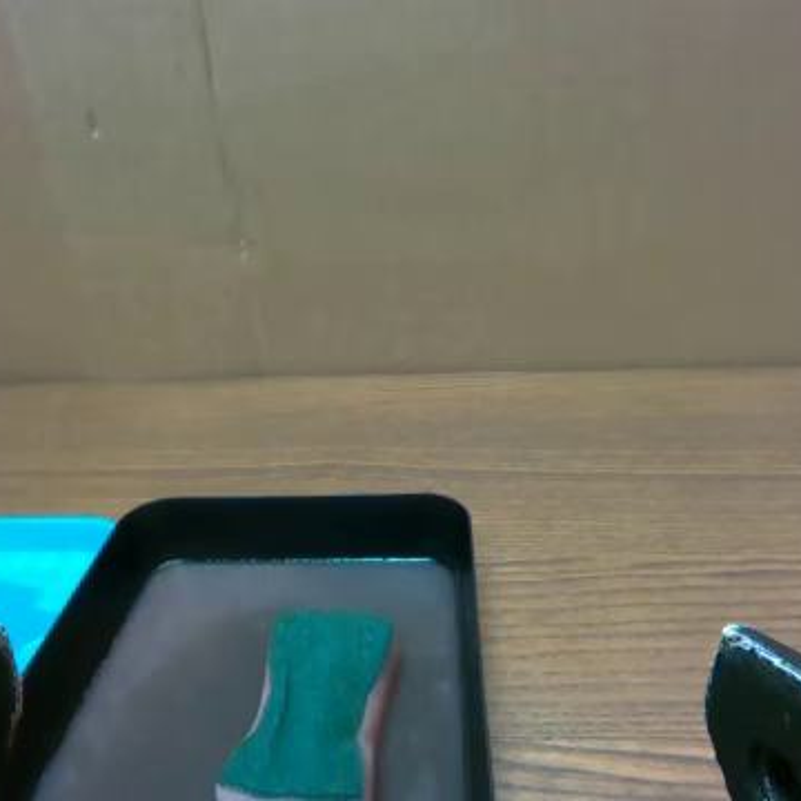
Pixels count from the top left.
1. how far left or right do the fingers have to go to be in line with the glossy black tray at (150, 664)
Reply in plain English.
The side-to-side move that centers the gripper on the glossy black tray at (150, 664) is 10 cm left.
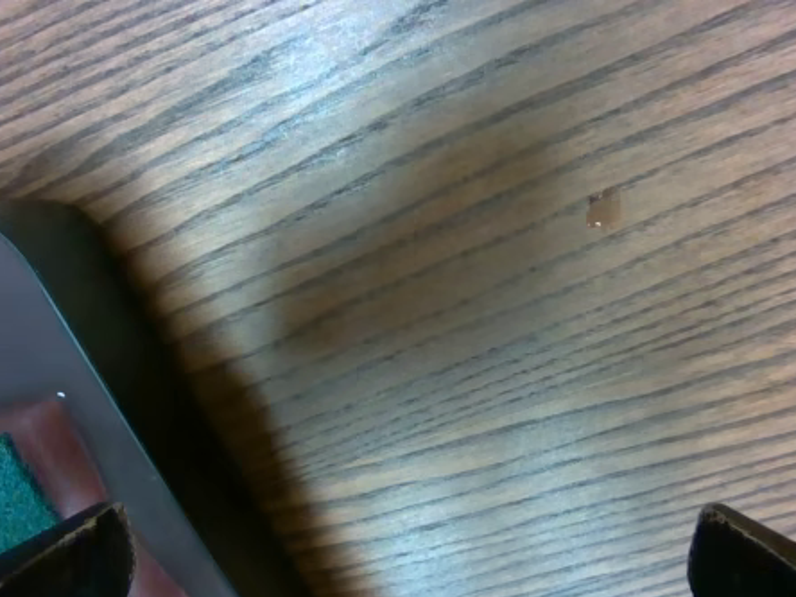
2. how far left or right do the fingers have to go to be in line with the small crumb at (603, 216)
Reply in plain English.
The side-to-side move that centers the gripper on the small crumb at (603, 216) is 5 cm right.
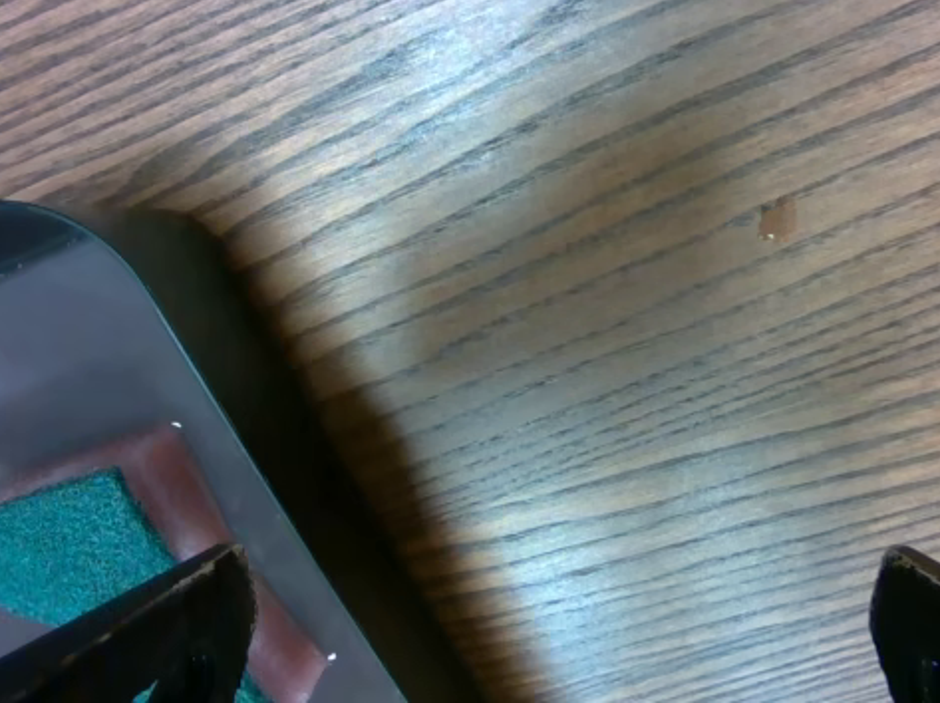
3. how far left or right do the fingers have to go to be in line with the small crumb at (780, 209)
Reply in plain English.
The side-to-side move that centers the gripper on the small crumb at (780, 209) is 5 cm right.
